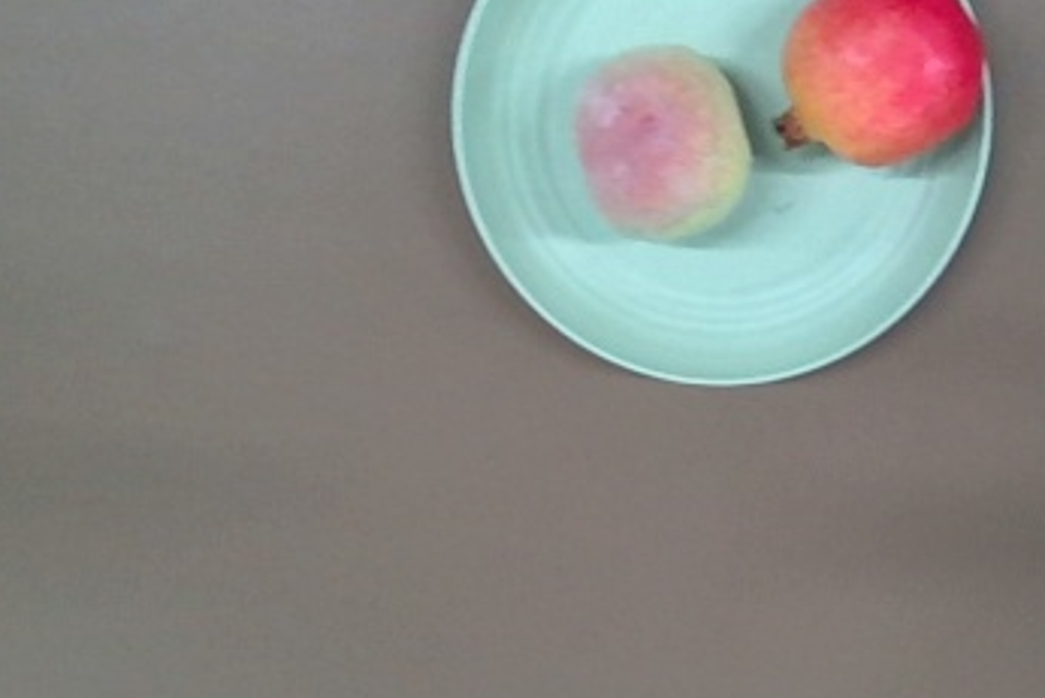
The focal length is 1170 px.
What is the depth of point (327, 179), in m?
0.529
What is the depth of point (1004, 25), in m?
0.497
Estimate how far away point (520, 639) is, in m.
0.567
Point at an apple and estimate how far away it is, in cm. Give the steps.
Position in the image: (886, 64)
Edges: (783, 67), (983, 67)
Size in the image = 983 - 783 = 200 px
True size: about 7.7 cm
Depth = focal length * true size / size in the image = 1170 * 7.7 / 200 = 45.0 cm
